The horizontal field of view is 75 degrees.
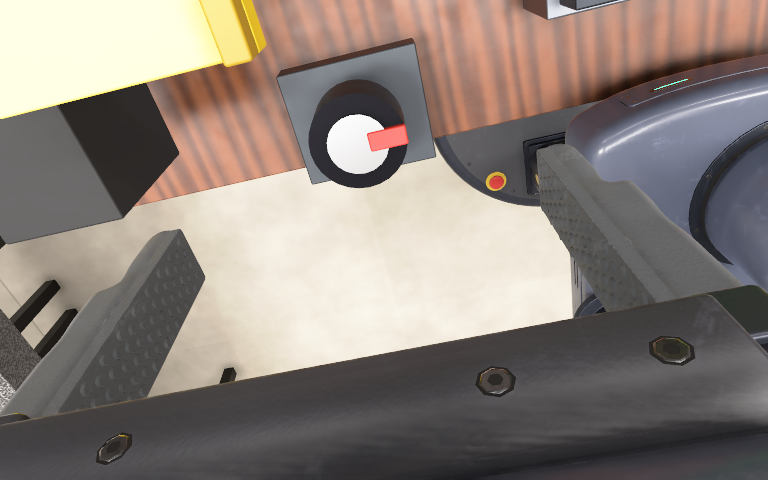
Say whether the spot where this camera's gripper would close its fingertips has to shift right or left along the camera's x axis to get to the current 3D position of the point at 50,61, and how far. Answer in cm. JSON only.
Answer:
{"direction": "left", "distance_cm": 16.4}

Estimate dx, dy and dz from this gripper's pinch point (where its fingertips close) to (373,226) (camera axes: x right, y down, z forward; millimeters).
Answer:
(-24, -34, 1353)

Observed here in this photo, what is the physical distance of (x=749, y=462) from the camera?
4.5cm

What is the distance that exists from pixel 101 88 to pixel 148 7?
0.170 ft

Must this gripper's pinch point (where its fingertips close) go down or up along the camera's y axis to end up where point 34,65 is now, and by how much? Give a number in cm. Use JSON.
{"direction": "up", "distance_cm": 8.3}

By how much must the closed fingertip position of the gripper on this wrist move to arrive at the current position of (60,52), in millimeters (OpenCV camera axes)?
(-157, -88, 97)

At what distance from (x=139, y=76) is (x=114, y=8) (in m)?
0.03

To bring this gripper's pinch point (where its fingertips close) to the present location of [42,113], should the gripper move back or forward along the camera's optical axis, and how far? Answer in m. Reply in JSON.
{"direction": "forward", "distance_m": 0.146}

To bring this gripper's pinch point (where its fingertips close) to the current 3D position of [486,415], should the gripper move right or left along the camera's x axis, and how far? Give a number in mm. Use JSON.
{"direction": "right", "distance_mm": 19}

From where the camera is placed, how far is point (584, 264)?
4.74 inches

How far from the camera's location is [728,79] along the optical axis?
1.439ft

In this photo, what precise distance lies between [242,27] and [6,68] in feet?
0.43

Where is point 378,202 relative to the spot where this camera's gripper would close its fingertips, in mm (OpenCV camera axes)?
(-9, -104, 1311)

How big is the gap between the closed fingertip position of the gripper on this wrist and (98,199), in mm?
256

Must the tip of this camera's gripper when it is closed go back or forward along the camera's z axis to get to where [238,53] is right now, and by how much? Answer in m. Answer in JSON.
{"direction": "forward", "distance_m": 0.082}

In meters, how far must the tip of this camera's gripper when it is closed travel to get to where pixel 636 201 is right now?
0.08

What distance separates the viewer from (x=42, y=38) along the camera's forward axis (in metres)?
0.25

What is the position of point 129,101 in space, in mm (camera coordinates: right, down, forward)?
(-194, -105, 378)

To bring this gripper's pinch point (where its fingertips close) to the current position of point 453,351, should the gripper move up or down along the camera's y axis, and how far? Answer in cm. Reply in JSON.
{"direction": "down", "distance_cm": 2.2}

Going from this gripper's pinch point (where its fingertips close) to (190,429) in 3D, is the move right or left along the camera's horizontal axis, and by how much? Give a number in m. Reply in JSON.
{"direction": "left", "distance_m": 0.018}
